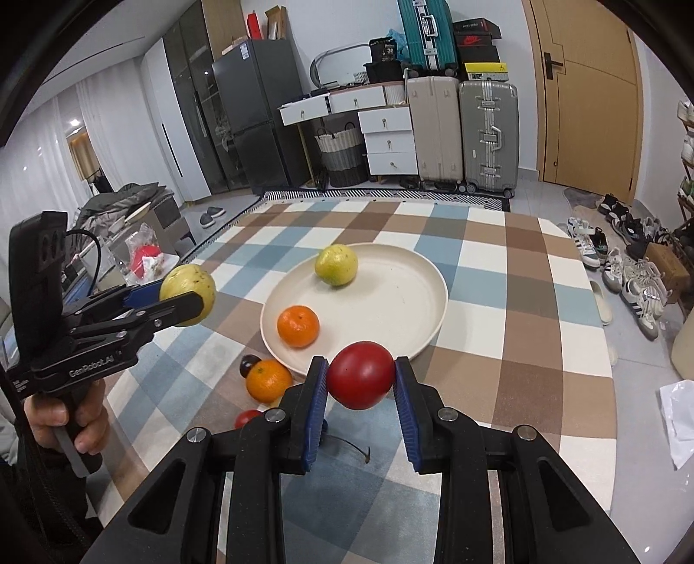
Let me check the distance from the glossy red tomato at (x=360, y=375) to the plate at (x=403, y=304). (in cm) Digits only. 18.2
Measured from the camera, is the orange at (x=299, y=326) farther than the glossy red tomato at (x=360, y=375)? Yes.
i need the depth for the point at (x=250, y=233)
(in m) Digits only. 0.509
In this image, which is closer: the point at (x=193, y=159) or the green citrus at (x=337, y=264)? green citrus at (x=337, y=264)
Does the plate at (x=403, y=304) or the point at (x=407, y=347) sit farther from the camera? plate at (x=403, y=304)
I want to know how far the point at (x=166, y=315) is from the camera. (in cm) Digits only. 14.2
